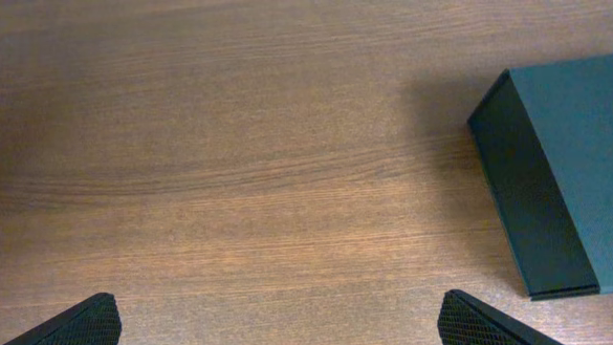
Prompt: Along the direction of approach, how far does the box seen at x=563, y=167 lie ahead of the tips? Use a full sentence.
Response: In the pointing direction, the distance still to close between the jaws and the box seen at x=563, y=167 is 16.1 centimeters.

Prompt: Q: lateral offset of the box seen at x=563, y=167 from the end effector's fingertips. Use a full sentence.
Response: To line the gripper up with the box seen at x=563, y=167, it needs to move 20.9 centimeters to the right.

